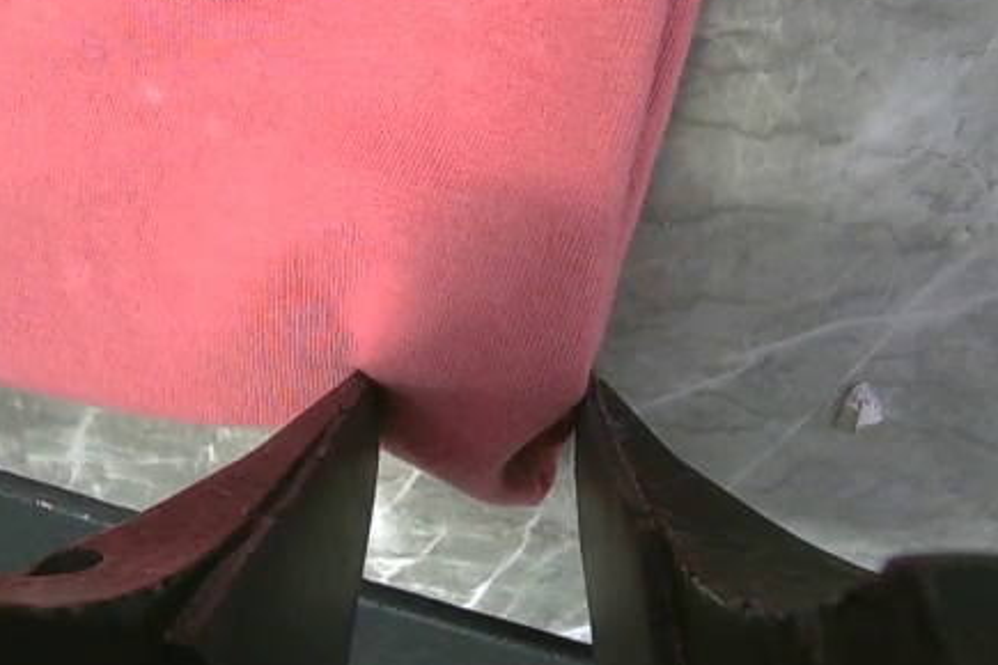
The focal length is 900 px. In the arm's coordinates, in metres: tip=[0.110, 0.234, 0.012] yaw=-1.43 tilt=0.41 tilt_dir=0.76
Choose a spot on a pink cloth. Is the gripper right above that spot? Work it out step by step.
Pink cloth: at (205, 79)
Spot straight below the gripper: (474, 403)
Error right in the picture ≈ -0.037 m
Error up in the picture ≈ 0.053 m
Picture right, in the arm's axes = (cos(yaw), sin(yaw)) = (cos(-1.43), sin(-1.43)) = (0.140, -0.990)
Picture up, in the arm's axes = (-sin(yaw), cos(yaw)) = (0.990, 0.140)
Move = error right * picture right + error up * picture up = -0.037 * (0.140, -0.990) + 0.053 * (0.990, 0.140) = (0.047, 0.044) m
New position = tip + move = (0.110, 0.234) + (0.047, 0.044) = (0.157, 0.278) m
Length of the move = sqrt(0.047^2 + 0.044^2) = 0.064 m
Lined up (within 0.02 m)? 0.064 >= 0.02, so no
